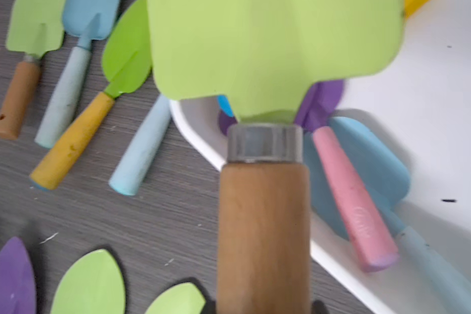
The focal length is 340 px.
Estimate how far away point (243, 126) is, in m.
0.080
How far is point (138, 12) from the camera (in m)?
0.351
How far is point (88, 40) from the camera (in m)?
0.368
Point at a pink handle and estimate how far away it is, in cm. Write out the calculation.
Position in the image: (371, 239)
Opposite edges: (327, 126), (383, 268)
Apparent size = sqrt((383 - 327)^2 + (268 - 126)^2) = 153 px
Actual size: about 10.0 cm
Depth = focal length * actual size / apparent size = 340 * 10.0 / 153 = 22.2 cm
